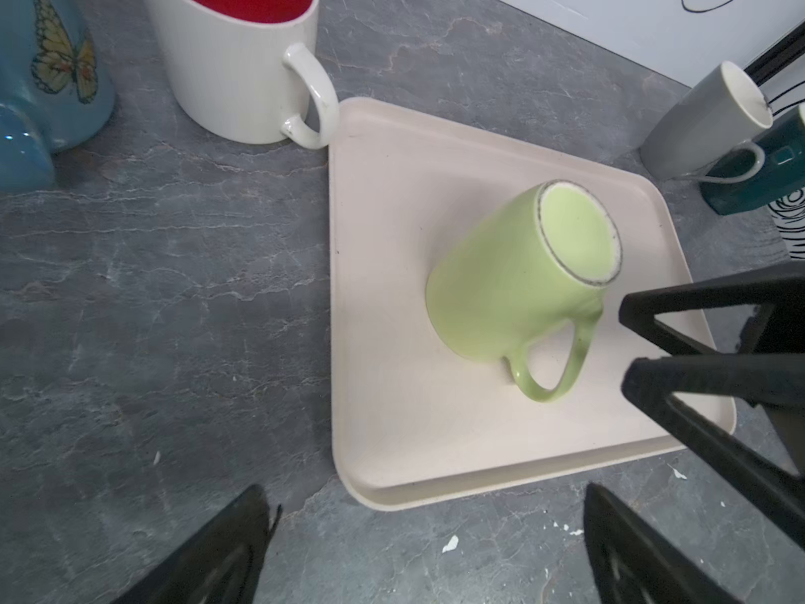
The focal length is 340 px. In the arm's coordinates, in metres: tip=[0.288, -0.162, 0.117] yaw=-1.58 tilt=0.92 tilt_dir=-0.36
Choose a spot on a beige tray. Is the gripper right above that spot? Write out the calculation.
Beige tray: at (439, 431)
Spot straight below the gripper: (350, 472)
Offset right in the picture ~ 0.056 m
Offset up in the picture ~ 0.021 m
Picture right, in the arm's axes = (cos(yaw), sin(yaw)) = (cos(-1.58), sin(-1.58)) = (-0.009, -1.000)
Picture up, in the arm's axes = (-sin(yaw), cos(yaw)) = (1.000, -0.009)
Move = offset right * picture right + offset up * picture up = 0.056 * (-0.009, -1.000) + 0.021 * (1.000, -0.009) = (0.020, -0.056) m
New position = tip + move = (0.288, -0.162) + (0.020, -0.056) = (0.308, -0.218) m
Length of the move = sqrt(0.020**2 + (-0.056)**2) = 0.059 m
Lined up (within 0.02 m)? 0.059 >= 0.02, so no
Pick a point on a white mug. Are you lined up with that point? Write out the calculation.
White mug: at (245, 70)
Spot straight below the gripper: (350, 472)
Offset right in the picture ~ -0.081 m
Offset up in the picture ~ 0.185 m
Picture right, in the arm's axes = (cos(yaw), sin(yaw)) = (cos(-1.58), sin(-1.58)) = (-0.009, -1.000)
Picture up, in the arm's axes = (-sin(yaw), cos(yaw)) = (1.000, -0.009)
Move = offset right * picture right + offset up * picture up = -0.081 * (-0.009, -1.000) + 0.185 * (1.000, -0.009) = (0.186, 0.079) m
New position = tip + move = (0.288, -0.162) + (0.186, 0.079) = (0.474, -0.083) m
Length of the move = sqrt(0.186**2 + 0.079**2) = 0.202 m
Lined up (within 0.02 m)? 0.202 >= 0.02, so no
